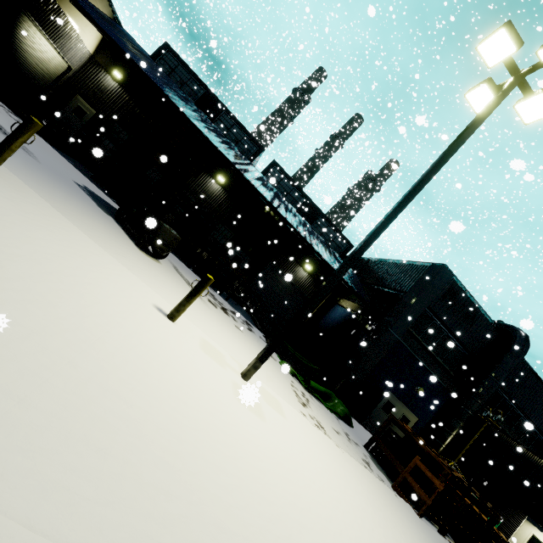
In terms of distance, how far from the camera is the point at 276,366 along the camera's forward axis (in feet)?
34.9

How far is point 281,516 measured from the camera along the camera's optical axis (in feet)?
9.93

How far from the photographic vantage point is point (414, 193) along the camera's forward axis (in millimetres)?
6285

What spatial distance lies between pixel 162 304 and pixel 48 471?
434cm

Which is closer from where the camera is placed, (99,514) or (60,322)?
(99,514)

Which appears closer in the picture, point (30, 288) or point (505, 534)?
point (30, 288)

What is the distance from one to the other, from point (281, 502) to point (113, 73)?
2425 centimetres

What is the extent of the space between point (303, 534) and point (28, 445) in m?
2.99

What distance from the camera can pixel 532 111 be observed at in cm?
689

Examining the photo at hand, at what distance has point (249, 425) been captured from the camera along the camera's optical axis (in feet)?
14.1

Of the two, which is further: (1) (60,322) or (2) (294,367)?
(2) (294,367)

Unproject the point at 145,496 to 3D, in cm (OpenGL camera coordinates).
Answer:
(-93, -167, -201)

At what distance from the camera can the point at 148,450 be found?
2.37 metres

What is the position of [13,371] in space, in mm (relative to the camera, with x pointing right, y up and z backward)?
(-1923, -744, -2027)

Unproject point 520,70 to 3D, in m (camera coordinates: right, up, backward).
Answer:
(6.02, 4.85, -6.56)

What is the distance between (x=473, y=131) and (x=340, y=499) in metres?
8.27

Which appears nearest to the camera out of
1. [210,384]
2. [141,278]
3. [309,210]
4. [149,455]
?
[149,455]

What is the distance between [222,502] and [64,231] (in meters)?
5.09

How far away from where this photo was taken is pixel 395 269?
1970 centimetres

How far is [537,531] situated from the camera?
39.1 ft

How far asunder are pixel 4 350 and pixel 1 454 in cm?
87

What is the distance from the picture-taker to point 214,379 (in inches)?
185

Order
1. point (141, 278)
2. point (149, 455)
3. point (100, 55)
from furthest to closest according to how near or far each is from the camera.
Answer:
point (100, 55), point (141, 278), point (149, 455)
